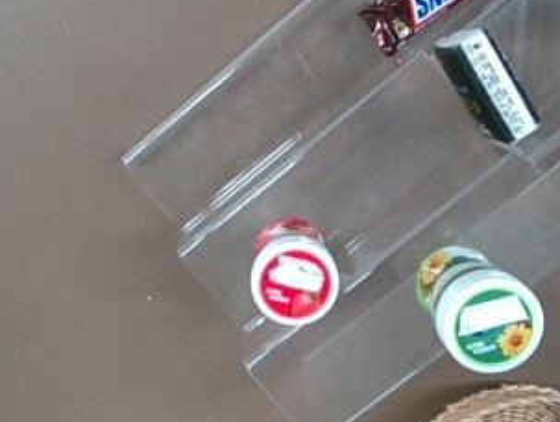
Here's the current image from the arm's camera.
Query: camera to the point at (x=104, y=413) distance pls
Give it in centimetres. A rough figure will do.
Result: Around 64 centimetres.
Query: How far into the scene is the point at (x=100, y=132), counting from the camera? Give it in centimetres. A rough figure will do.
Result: Somewhere near 59 centimetres.
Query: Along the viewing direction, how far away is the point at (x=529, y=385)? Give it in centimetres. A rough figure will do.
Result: Somewhere near 63 centimetres.
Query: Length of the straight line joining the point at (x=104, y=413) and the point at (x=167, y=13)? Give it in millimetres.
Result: Straight line: 343 millimetres.
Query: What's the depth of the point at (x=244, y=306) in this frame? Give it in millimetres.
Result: 562 millimetres from the camera.
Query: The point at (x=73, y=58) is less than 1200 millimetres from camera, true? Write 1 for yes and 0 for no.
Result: 1
